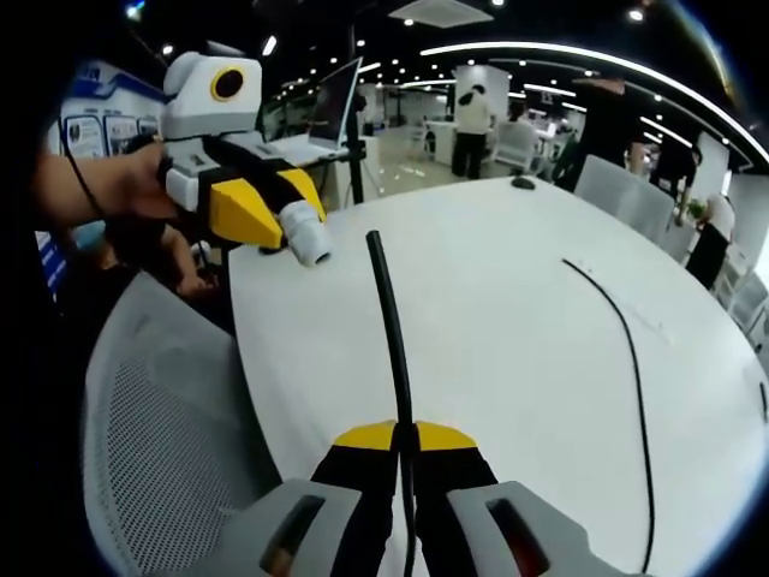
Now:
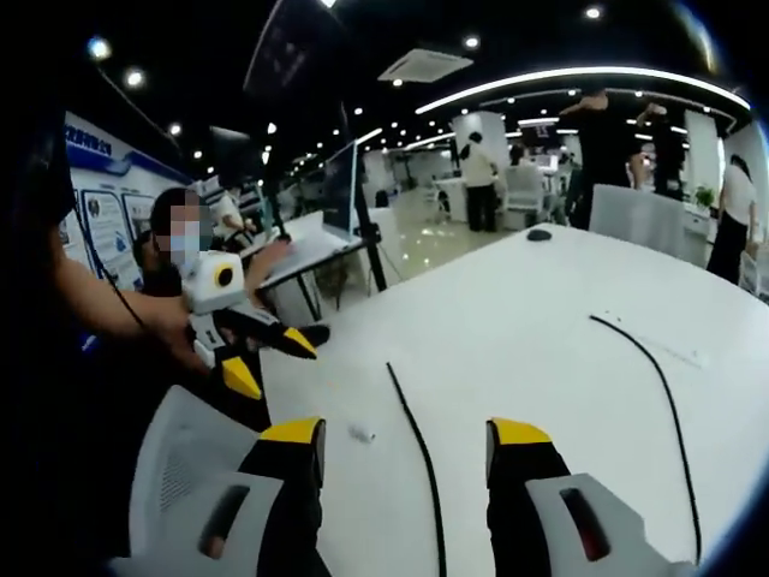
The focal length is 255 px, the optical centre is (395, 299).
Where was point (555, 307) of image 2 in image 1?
[531, 244]
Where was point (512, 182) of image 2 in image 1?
[505, 136]
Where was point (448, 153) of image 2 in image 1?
[444, 98]
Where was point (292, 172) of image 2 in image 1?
[279, 96]
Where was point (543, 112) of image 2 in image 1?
[553, 82]
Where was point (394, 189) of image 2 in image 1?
[382, 123]
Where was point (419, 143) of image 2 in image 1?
[417, 83]
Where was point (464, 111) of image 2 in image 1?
[471, 62]
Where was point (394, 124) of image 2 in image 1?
[395, 61]
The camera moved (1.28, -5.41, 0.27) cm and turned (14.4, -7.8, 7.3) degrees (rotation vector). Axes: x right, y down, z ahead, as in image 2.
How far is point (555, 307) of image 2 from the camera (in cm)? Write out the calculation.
Match in image 1: (531, 244)
Lens distortion: too large to triangulate
Depth by eye ≈ 45.4 cm
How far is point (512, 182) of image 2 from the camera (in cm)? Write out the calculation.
Match in image 1: (505, 136)
Lens distortion: too large to triangulate
Depth by eye ≈ 271.7 cm
